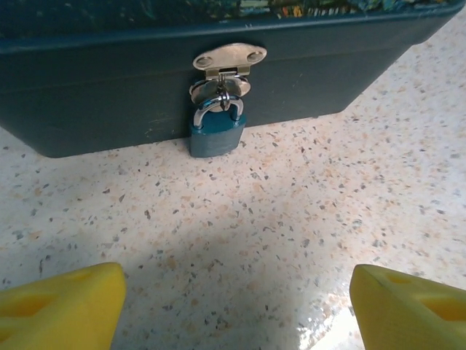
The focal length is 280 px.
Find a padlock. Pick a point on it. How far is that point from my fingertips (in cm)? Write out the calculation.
Where the fingertips would meet: at (236, 278), depth: about 9.3 cm
Padlock: at (215, 130), depth: about 12.0 cm
Forward = object depth - fingertip depth = 12.0 - 9.3 = 2.7 cm
Right of the fingertips: about -0.8 cm
Down from the fingertips: about -5.3 cm
Straight-line distance = sqrt(forward^2 + right^2 + down^2) = sqrt(2.7^2 + (-0.8)^2 + (-5.3)^2) = 6.0 cm
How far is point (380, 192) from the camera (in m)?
0.152
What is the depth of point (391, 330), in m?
0.071
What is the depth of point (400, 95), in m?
0.173
